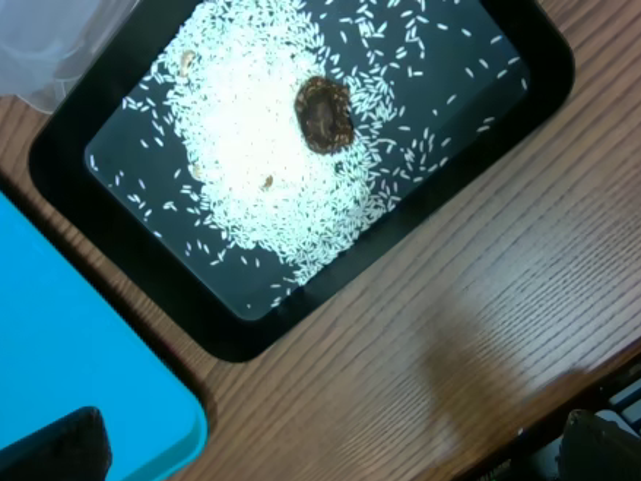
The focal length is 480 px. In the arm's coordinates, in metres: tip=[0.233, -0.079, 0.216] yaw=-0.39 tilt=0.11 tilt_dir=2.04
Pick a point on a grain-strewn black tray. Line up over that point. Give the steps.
Grain-strewn black tray: pixel (227, 304)
Going straight down, the gripper lands at: (363, 194)
Gap right in the image: about -0.098 m
Gap up in the image: about -0.083 m
Image right, in the arm's axes = (cos(yaw), sin(yaw)) = (cos(-0.39), sin(-0.39)) = (0.925, -0.380)
Image up, in the arm's axes = (-sin(yaw), cos(yaw)) = (0.380, 0.925)
Move = gap right * image right + gap up * image up = -0.098 * (0.925, -0.380) + (-0.083) * (0.380, 0.925) = (-0.122, -0.040) m
Goal = tip + move = (0.233, -0.079) + (-0.122, -0.040) = (0.111, -0.119) m
Distance to move = sqrt((-0.122)^2 + (-0.040)^2) = 0.128 m
Lined up already (within 0.02 m)? 0.128 >= 0.02, so no
